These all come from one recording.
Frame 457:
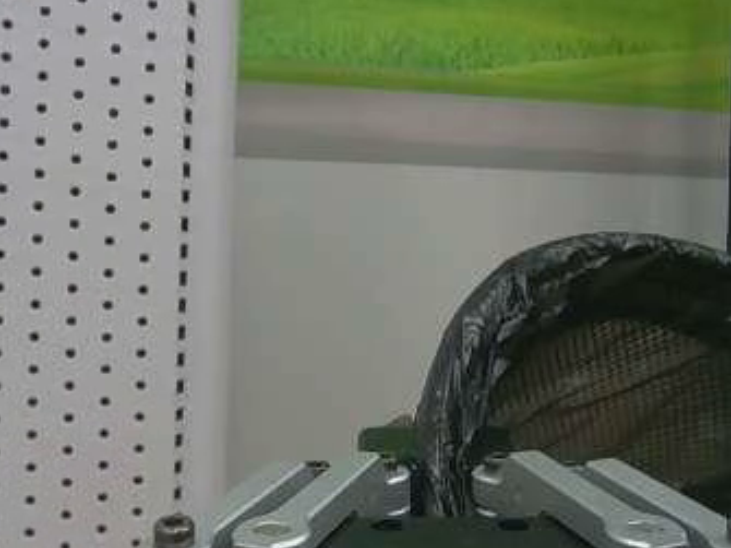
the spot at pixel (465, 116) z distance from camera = 1005 millimeters
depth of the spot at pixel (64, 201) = 421 millimeters
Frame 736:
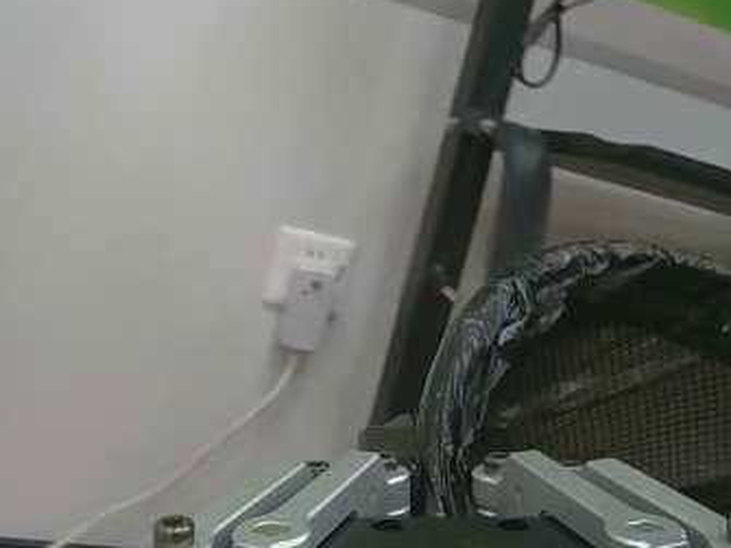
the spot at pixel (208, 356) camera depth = 908 millimeters
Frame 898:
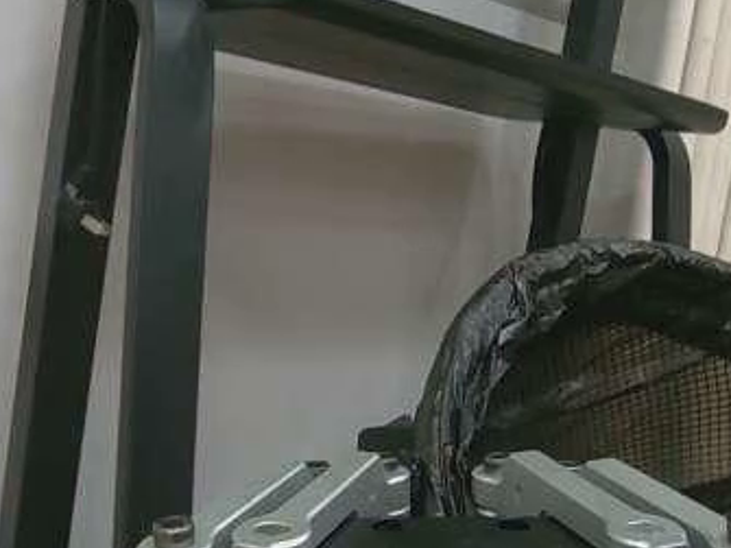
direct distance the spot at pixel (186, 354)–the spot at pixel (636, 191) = 628 millimeters
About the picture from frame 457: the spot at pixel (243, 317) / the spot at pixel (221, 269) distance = 512 millimeters
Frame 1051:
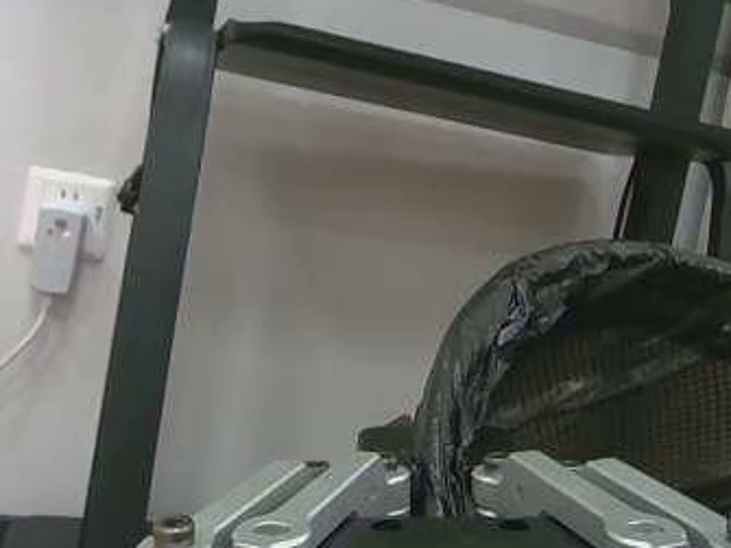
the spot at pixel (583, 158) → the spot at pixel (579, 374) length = 769 millimeters
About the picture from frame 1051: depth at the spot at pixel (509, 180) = 993 millimeters
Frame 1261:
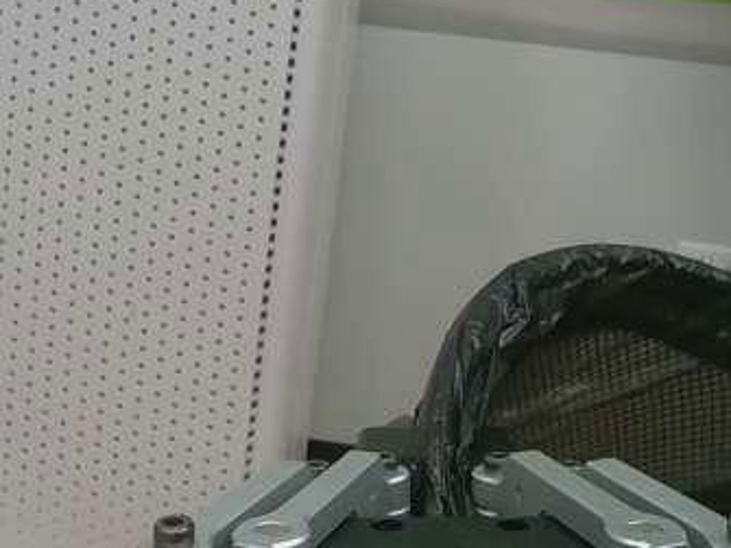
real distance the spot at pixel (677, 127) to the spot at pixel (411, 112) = 381 millimeters
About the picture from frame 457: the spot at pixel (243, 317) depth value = 956 millimeters
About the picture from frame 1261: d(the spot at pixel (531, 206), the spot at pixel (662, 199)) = 188 millimeters
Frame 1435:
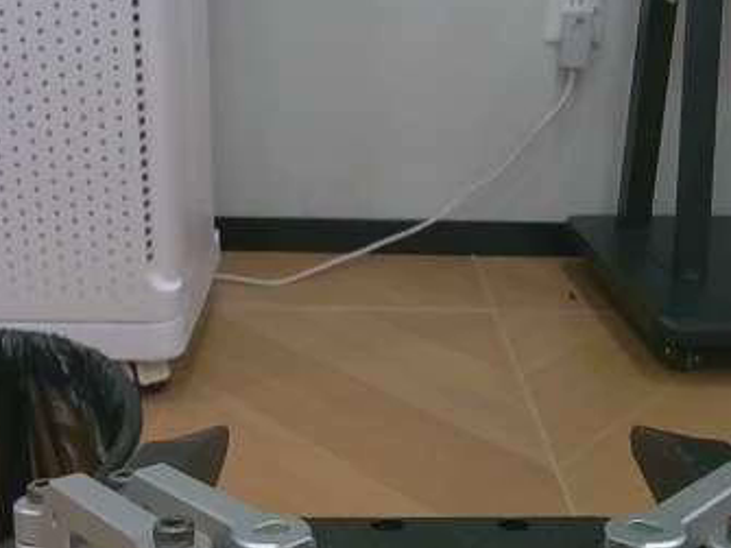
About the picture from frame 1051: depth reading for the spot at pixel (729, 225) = 790 millimeters
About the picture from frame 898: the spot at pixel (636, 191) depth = 950 millimeters
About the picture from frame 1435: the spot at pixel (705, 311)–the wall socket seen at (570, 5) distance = 536 millimeters
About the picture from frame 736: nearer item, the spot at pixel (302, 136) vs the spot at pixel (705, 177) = the spot at pixel (705, 177)
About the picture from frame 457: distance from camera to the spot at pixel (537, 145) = 1025 millimeters
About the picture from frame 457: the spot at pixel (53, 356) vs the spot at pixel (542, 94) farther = the spot at pixel (542, 94)
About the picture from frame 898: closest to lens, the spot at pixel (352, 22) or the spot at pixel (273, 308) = the spot at pixel (352, 22)
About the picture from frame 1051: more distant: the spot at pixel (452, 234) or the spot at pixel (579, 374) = the spot at pixel (452, 234)
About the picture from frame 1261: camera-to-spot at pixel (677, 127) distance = 1206 millimeters
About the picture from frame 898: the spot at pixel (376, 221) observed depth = 907 millimeters
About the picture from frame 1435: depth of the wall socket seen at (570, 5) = 1277 millimeters
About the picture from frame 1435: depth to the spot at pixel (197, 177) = 1015 millimeters
